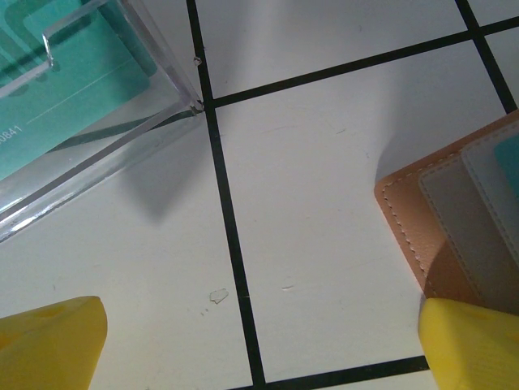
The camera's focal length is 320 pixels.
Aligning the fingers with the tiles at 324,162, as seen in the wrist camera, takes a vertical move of 3 cm up.
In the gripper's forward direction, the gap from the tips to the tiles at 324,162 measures 4 cm.
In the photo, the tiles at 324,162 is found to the right of the gripper.
